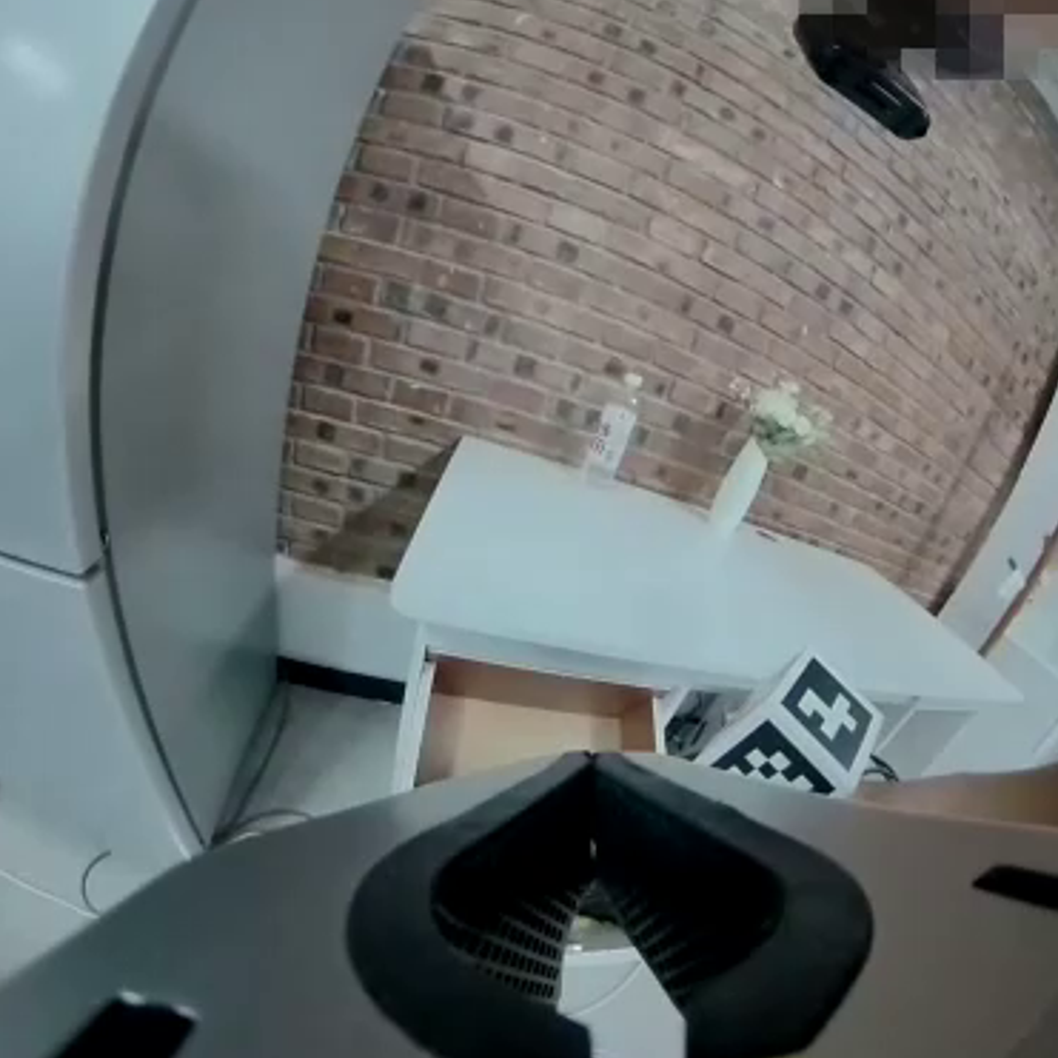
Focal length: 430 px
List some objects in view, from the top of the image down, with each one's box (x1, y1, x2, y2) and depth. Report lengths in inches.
- clear plastic bottle: [582, 374, 642, 482], 30.5 in
- white flower vase: [710, 439, 770, 536], 33.0 in
- black and white marker cube: [696, 653, 881, 796], 7.5 in

